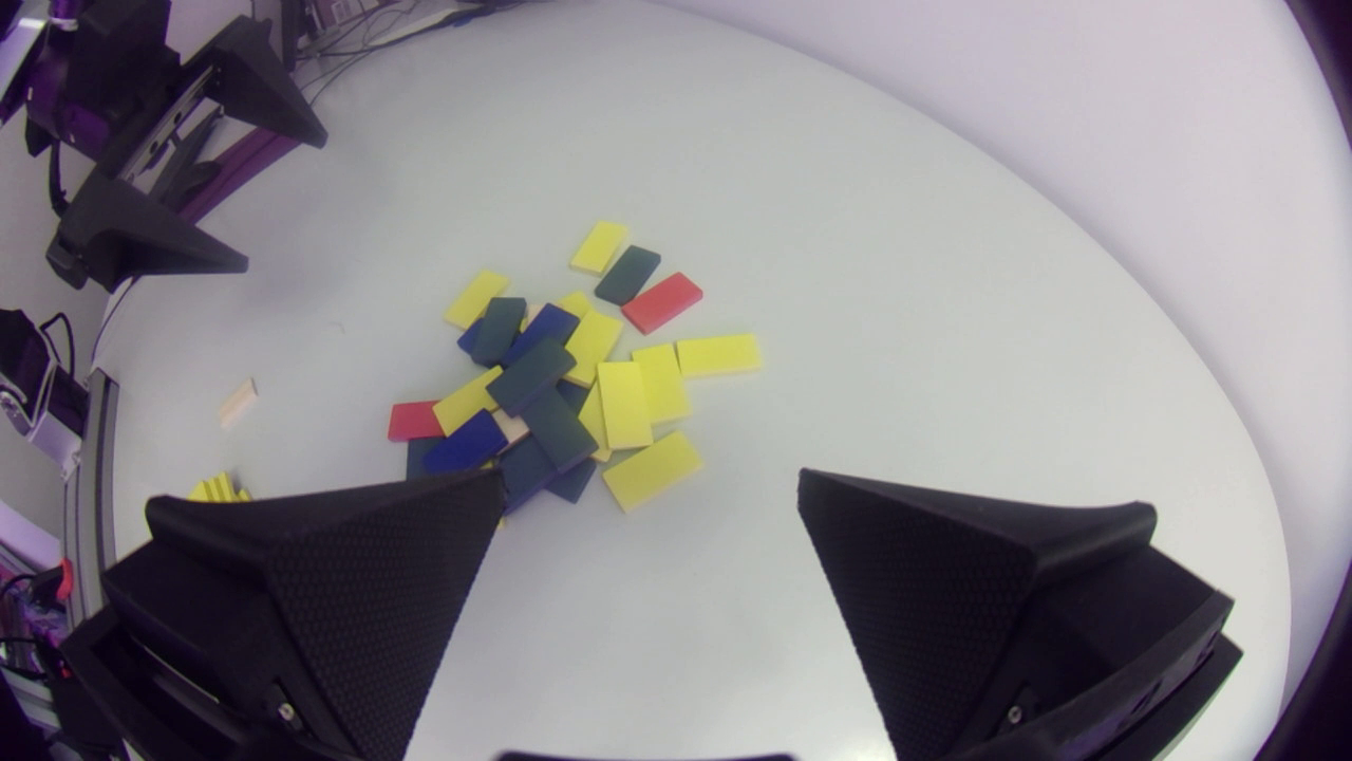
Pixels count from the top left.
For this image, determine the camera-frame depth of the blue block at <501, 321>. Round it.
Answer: About 10 inches.
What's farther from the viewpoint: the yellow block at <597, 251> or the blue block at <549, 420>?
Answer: The yellow block.
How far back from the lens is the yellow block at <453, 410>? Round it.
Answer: About 9 inches.
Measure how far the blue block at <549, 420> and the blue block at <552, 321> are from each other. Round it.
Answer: About 2 inches.
